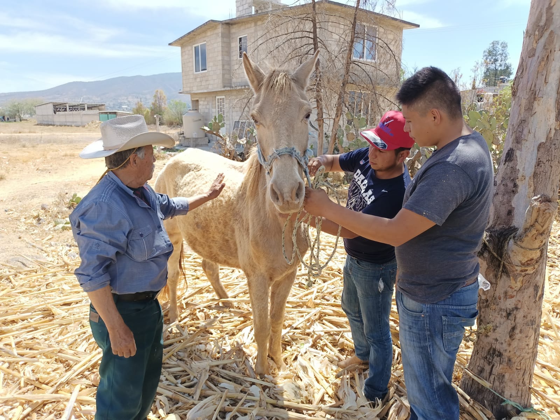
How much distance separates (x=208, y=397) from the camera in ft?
9.64

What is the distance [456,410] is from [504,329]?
3.03 ft

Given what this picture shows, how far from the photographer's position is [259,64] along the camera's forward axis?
3730 millimetres

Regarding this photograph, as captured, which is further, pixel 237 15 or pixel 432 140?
pixel 237 15

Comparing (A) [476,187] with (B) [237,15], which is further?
(B) [237,15]

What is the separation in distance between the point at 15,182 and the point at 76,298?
10160 mm

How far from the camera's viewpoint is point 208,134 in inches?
927

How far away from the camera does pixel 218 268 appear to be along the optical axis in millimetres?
4656

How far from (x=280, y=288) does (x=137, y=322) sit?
4.61 ft

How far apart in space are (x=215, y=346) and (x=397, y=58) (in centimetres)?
771

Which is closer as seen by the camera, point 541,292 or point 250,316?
point 541,292

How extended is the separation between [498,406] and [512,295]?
2.92 ft

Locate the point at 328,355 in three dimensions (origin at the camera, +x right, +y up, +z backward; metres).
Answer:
(0.50, -1.49, -3.50)

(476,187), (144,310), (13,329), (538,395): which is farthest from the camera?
(13,329)

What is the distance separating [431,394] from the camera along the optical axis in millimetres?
1918

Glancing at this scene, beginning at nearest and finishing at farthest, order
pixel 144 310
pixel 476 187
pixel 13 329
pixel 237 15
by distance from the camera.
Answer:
pixel 476 187, pixel 144 310, pixel 13 329, pixel 237 15

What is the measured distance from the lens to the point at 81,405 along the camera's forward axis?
2797 millimetres

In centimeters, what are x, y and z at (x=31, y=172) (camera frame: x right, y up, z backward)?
(-999, 151, -1364)

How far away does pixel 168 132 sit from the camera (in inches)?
1268

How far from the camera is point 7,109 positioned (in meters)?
69.9

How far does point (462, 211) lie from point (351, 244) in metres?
1.09

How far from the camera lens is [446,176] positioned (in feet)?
5.34

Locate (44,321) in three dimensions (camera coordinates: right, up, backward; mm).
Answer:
(-2744, -1300, -3957)
